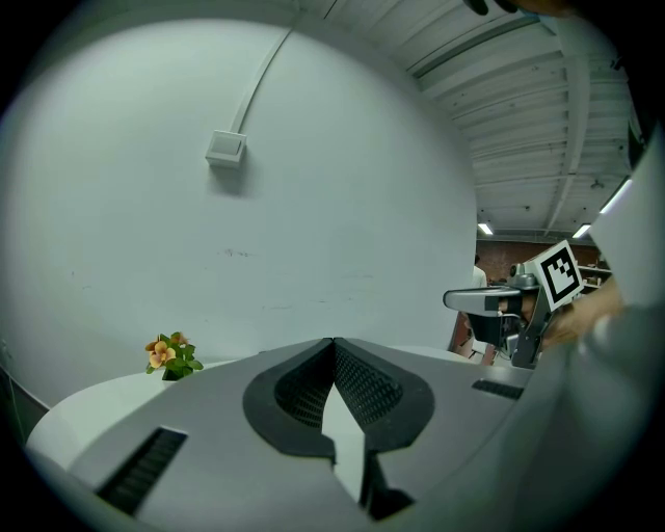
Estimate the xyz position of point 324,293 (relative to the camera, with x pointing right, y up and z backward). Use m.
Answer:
(-0.027, -0.093, -0.494)

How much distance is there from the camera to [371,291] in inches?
23.24

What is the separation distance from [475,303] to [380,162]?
609 mm

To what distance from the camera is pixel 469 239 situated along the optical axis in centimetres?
109.6

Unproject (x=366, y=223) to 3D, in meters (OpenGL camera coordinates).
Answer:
(0.119, 0.145, -0.546)

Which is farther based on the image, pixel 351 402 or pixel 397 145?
pixel 397 145

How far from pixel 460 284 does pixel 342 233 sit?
1.196 m

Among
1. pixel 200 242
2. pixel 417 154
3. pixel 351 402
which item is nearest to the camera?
pixel 351 402

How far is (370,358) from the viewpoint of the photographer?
7.7 cm

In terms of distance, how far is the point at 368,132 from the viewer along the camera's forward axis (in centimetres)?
51.1

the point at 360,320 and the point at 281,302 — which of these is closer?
the point at 281,302

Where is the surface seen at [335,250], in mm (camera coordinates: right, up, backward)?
(6, 43, -496)

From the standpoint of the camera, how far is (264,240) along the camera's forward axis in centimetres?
39.0

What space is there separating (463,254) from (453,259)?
0.238 meters

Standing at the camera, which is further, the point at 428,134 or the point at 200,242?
the point at 428,134

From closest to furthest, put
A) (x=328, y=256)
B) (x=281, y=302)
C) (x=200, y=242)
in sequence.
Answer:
1. (x=200, y=242)
2. (x=281, y=302)
3. (x=328, y=256)

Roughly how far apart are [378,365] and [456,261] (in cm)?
127.2

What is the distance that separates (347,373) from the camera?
89mm

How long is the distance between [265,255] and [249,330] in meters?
0.218

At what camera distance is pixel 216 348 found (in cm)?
34.4

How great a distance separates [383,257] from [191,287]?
63.2 cm

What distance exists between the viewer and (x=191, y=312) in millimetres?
311

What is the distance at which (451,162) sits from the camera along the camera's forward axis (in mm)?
884
